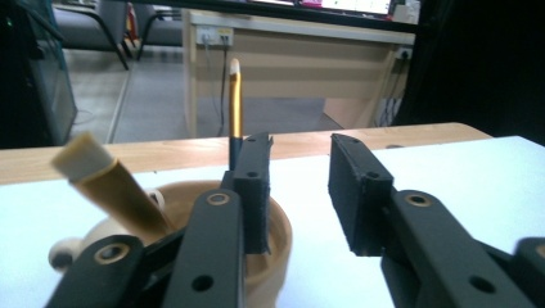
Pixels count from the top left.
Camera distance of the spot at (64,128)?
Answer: That's 137.6 centimeters.
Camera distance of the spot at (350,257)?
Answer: Looks like 21.2 centimeters.
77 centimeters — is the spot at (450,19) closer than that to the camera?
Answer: no
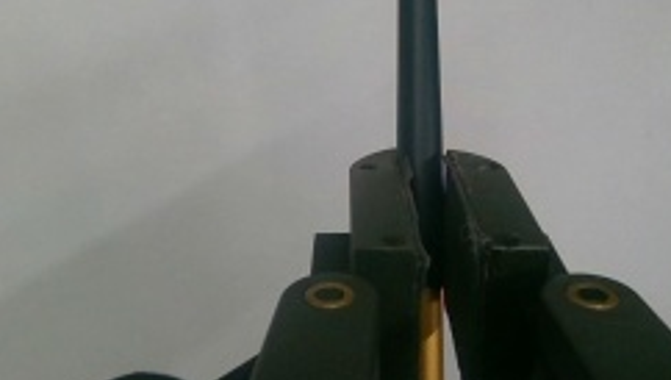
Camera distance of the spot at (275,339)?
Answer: That's 6.6 centimeters.
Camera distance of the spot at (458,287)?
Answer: Looks like 8.9 centimeters.
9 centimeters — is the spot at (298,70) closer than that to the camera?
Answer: no
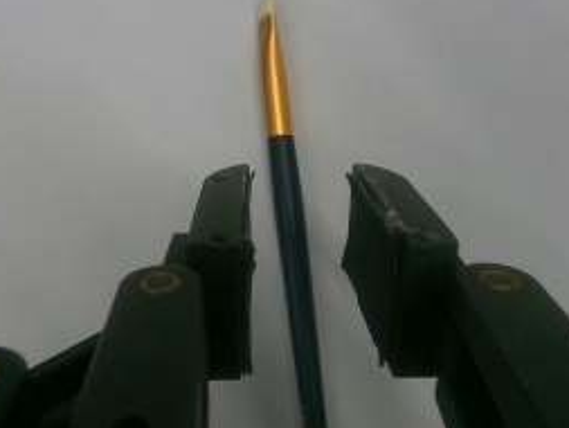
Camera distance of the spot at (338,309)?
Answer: That's 13.8 centimeters.
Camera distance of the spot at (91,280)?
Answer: Looks like 13.7 centimeters.
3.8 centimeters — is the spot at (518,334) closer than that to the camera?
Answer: no
